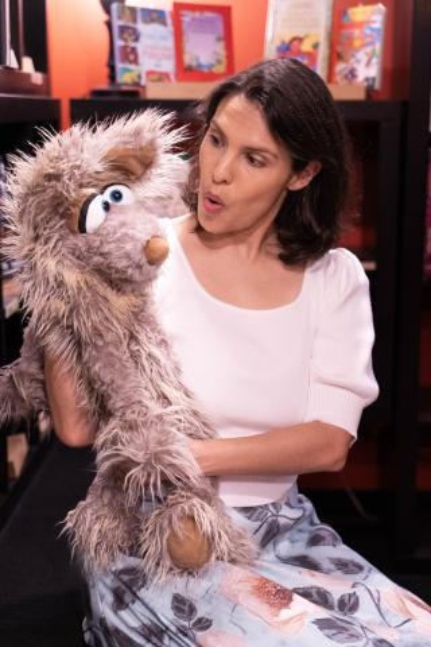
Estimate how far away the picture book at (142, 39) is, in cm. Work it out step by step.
Endpoints: (138, 5), (138, 85)
Actual size ≈ 21.9 cm
Apparent size = 85 - 5 = 80 px
Focal length ≈ 920 px
Distance = focal length * actual size / apparent size = 920 * 21.9 / 80 = 251.8 cm
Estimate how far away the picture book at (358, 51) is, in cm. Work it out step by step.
Endpoints: (366, 0), (357, 85)
Actual size ≈ 23.3 cm
Apparent size = sqrt((366 - 357)^2 + (85 - 0)^2) = 85 px
Distance = focal length * actual size / apparent size = 920 * 23.3 / 85 = 252.2 cm
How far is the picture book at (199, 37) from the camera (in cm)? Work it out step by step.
Endpoints: (203, 4), (203, 81)
Actual size ≈ 21.2 cm
Apparent size = 81 - 4 = 77 px
Distance = focal length * actual size / apparent size = 920 * 21.2 / 77 = 253.3 cm
